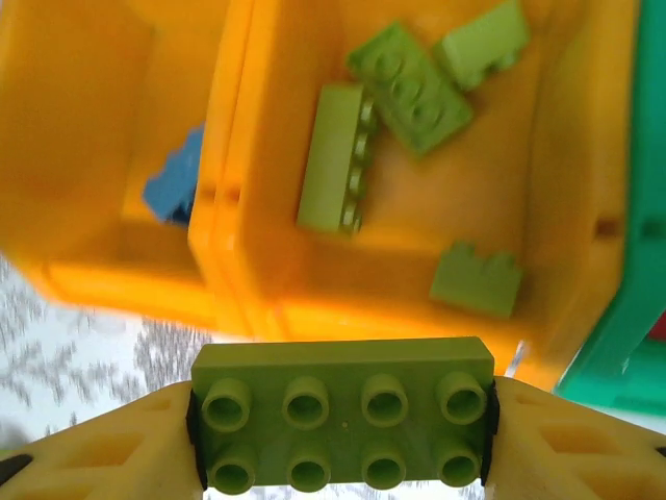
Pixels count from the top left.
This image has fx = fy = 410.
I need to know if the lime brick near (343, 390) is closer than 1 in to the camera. no
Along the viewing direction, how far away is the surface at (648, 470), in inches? The surface at (648, 470) appears at a camera distance of 2.2 in.
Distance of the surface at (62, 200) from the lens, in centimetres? The distance between the lens and the surface at (62, 200) is 20.4 cm.
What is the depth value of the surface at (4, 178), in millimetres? The camera sees the surface at (4, 178) at a depth of 177 mm.
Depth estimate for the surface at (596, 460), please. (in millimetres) The depth of the surface at (596, 460) is 59 mm.
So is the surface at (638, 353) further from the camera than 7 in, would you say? no
